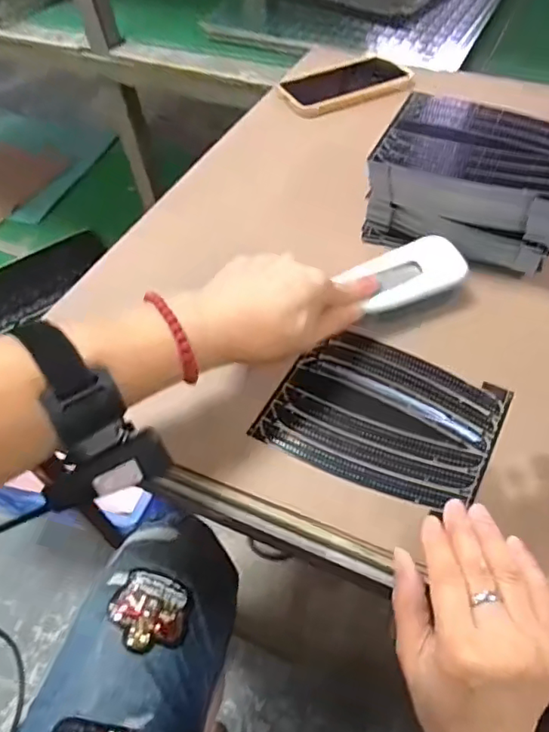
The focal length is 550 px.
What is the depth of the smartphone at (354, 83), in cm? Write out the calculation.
Opposite edges: (286, 102), (405, 67)
Physical size parallel to the image plane ~ 15.3 cm
Size in pixels = sqrt((405 - 286)**2 + (102 - 67)**2) = 124 px
Distance = focal length * physical size / size in pixels = 550 * 15.3 / 124 = 67.9 cm
